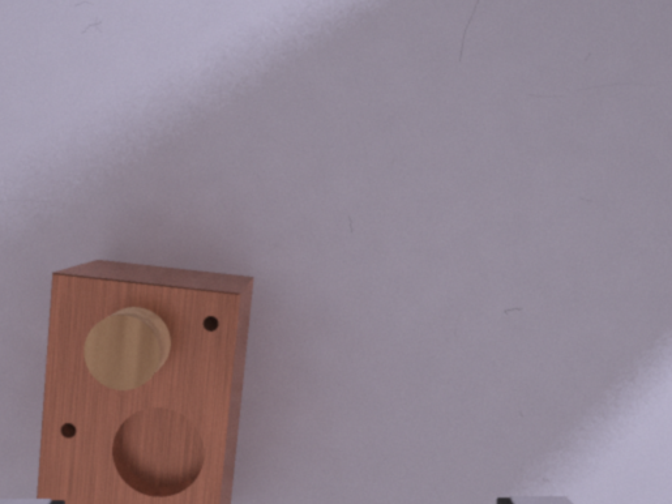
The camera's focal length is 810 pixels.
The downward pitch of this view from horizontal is 86 deg.
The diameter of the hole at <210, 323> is 0.004 m.
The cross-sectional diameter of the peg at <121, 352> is 0.020 m.
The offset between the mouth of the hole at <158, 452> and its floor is 0.009 m.
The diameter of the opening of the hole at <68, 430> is 0.005 m.
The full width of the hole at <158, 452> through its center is 0.027 m.
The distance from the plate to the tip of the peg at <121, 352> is 0.016 m.
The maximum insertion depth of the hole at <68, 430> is 0.007 m.
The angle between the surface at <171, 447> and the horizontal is 0 deg.
